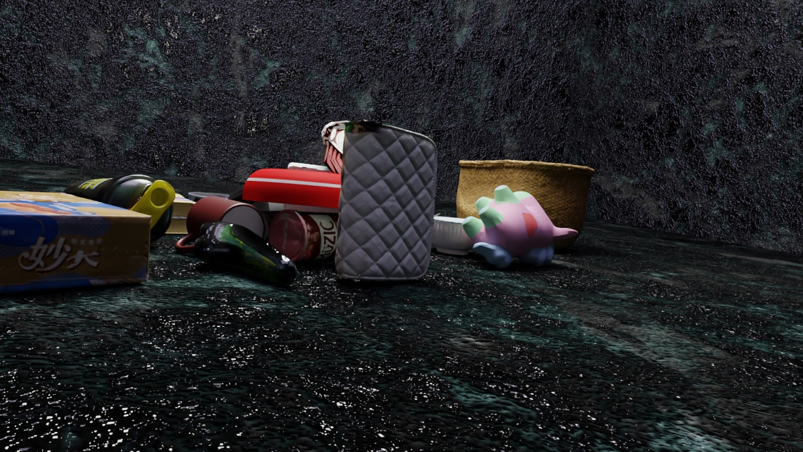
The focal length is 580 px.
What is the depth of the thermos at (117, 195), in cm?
79.5
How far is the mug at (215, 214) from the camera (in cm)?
77.2
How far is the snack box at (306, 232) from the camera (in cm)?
80.7
